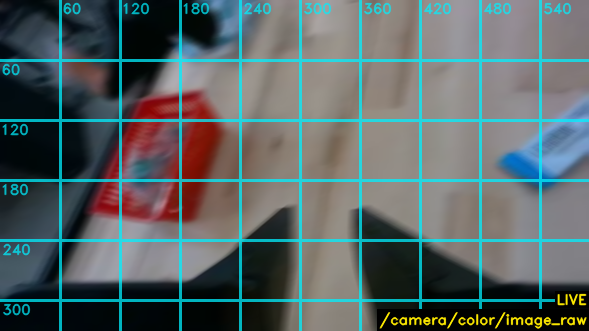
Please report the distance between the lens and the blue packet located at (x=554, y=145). 20.5cm
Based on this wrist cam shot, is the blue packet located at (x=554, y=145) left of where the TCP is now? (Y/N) N
